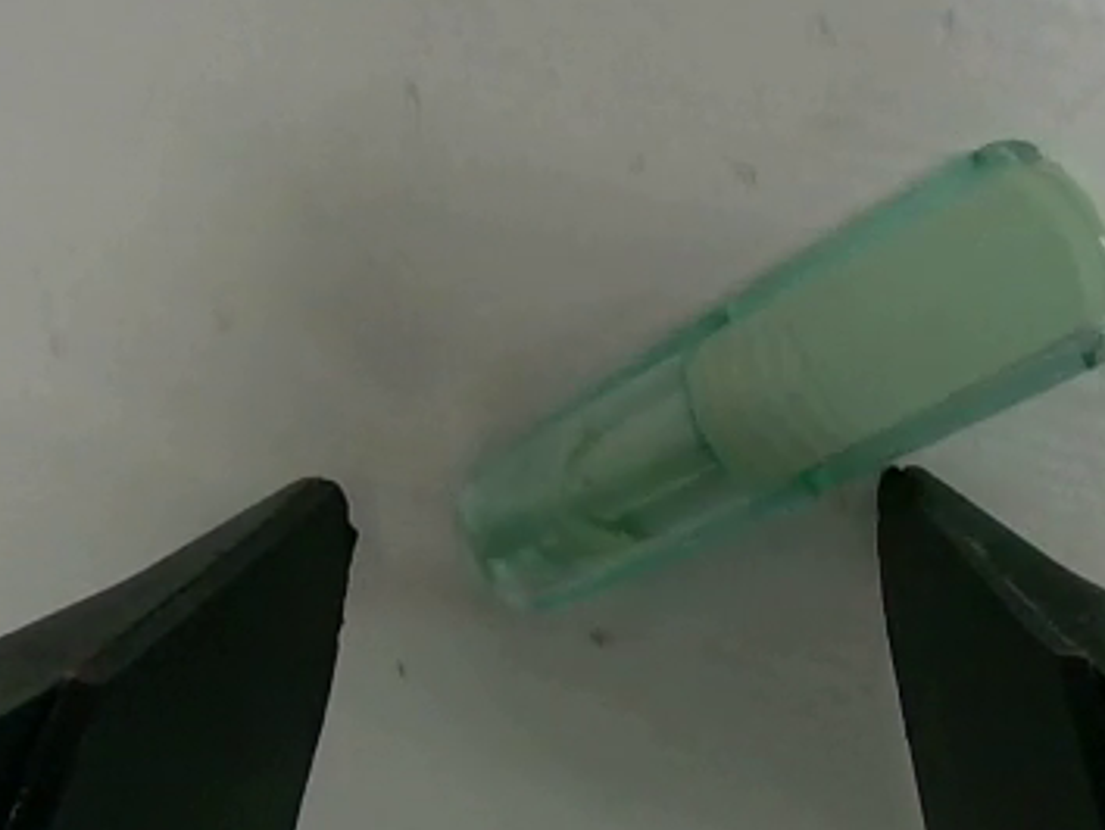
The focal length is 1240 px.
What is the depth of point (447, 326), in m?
0.159
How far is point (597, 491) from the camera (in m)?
0.156
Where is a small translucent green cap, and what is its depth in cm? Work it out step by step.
Position in the image: (803, 382)
Endpoints: (743, 292), (833, 484)
Span in the image = √((833 − 743)² + (484 − 292)²) = 212 px
Physical span ≈ 2.6 cm
Distance from the camera = focal length × physical span ÷ span in the image = 1240 × 2.6 ÷ 212 = 15.2 cm
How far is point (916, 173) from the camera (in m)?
0.144
